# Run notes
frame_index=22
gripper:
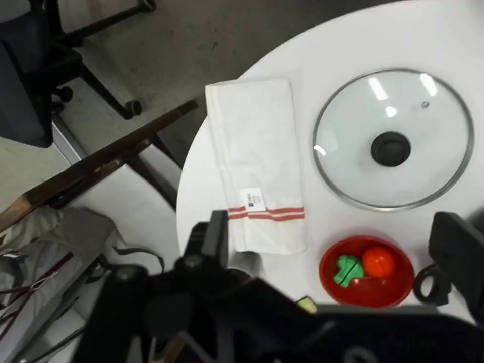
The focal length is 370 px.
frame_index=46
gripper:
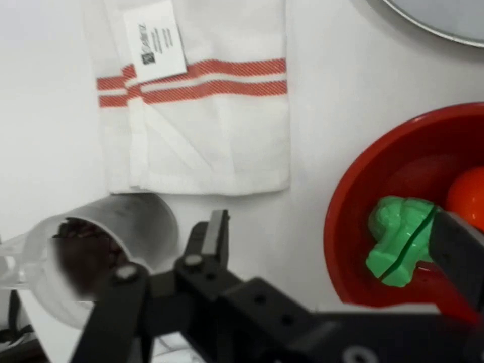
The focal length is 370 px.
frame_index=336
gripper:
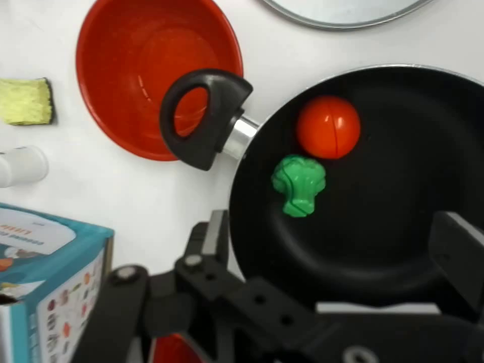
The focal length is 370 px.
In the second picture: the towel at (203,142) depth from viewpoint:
26.7cm
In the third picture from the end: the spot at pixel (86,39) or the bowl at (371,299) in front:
the bowl at (371,299)
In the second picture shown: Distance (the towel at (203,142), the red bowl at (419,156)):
15.2cm
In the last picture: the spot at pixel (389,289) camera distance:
35.9cm
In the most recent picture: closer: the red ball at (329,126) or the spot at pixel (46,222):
the red ball at (329,126)
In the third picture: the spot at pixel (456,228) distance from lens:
13.8cm
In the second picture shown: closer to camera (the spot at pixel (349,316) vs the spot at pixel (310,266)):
the spot at pixel (349,316)
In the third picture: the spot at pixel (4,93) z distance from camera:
42.5cm
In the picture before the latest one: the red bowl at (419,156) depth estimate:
25.1cm
